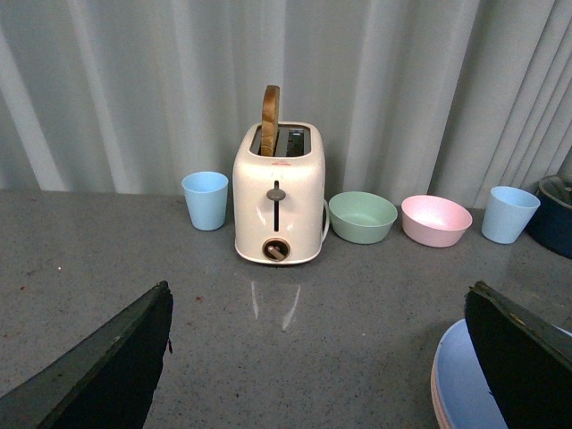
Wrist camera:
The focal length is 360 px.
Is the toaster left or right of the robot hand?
Left

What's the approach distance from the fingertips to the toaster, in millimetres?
Approximately 340 mm

